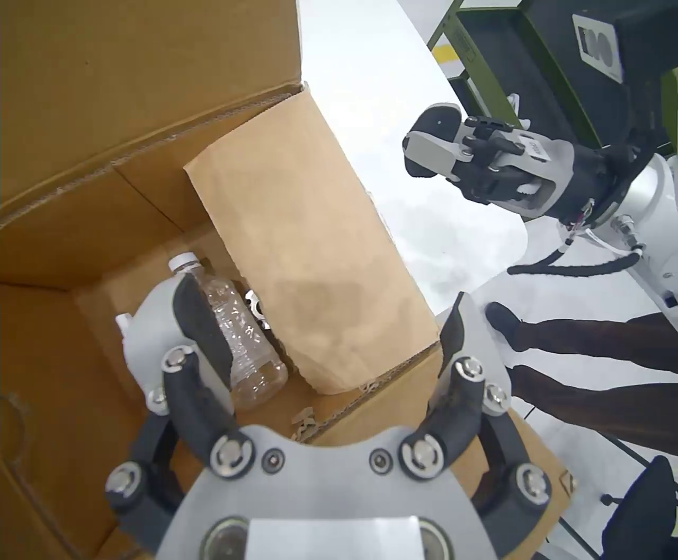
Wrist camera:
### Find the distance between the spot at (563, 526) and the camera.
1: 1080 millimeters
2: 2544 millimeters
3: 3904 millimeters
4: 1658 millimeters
1: 1080 millimeters

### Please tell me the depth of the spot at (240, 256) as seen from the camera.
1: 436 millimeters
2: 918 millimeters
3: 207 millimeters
3: 207 millimeters

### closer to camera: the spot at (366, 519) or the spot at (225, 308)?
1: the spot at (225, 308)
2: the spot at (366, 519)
2: the spot at (366, 519)

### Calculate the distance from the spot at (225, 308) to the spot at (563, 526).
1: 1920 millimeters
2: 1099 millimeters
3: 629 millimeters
1: 1920 millimeters

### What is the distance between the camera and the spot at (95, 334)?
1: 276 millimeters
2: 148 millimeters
1: 276 millimeters

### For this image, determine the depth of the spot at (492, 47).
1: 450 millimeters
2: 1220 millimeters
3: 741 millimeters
3: 741 millimeters

